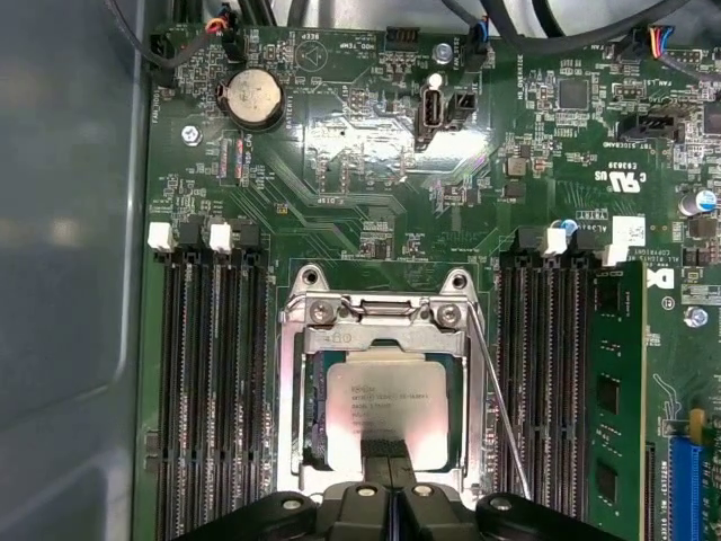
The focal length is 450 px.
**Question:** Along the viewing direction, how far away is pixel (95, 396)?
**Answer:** 14.2 centimeters

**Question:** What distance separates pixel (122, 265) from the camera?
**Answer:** 15.6 centimeters

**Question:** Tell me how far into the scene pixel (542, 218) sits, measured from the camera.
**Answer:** 17.1 centimeters

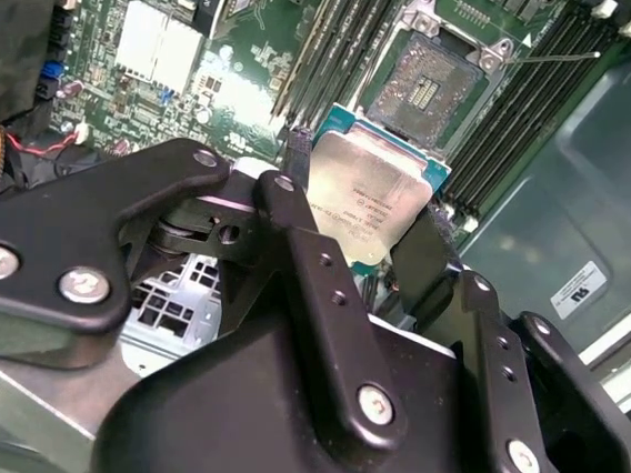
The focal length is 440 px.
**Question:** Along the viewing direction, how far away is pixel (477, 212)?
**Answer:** 31.2 centimeters

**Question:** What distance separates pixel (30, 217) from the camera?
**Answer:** 6.7 centimeters

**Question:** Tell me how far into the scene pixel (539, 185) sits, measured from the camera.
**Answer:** 28.0 centimeters

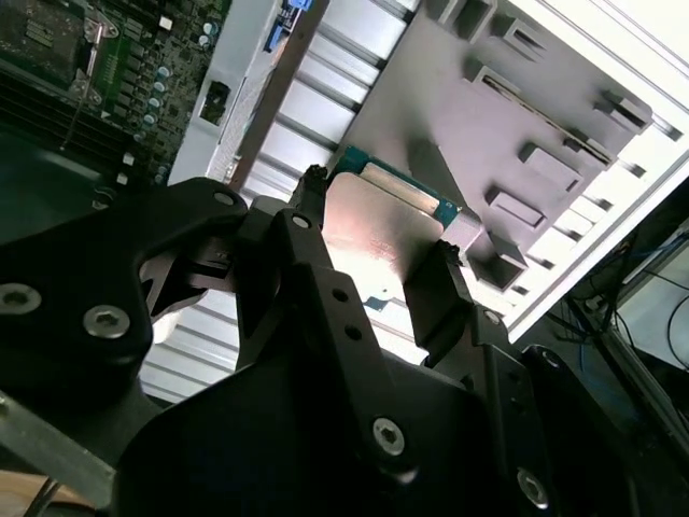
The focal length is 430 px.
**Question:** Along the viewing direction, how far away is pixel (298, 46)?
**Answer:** 32.3 centimeters

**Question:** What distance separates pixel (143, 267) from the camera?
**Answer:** 8.0 centimeters

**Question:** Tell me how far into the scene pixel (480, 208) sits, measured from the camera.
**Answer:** 40.7 centimeters

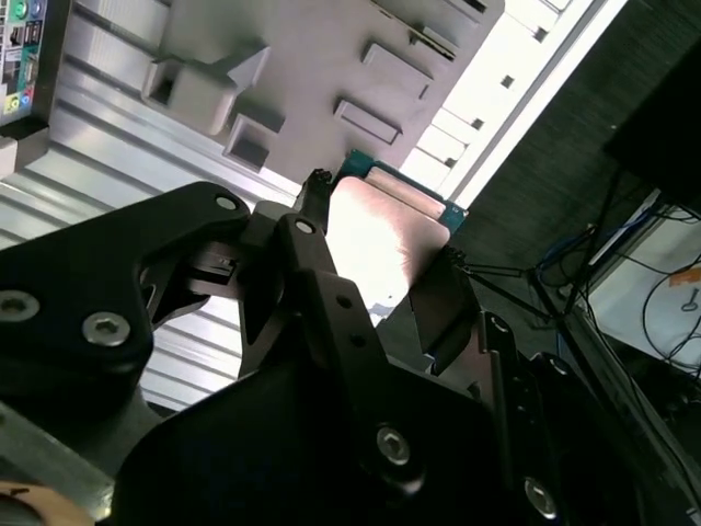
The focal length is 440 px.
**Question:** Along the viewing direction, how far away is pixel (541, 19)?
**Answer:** 32.8 centimeters

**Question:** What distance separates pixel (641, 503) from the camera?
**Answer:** 8.0 centimeters

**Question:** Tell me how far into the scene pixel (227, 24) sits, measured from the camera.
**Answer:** 32.8 centimeters

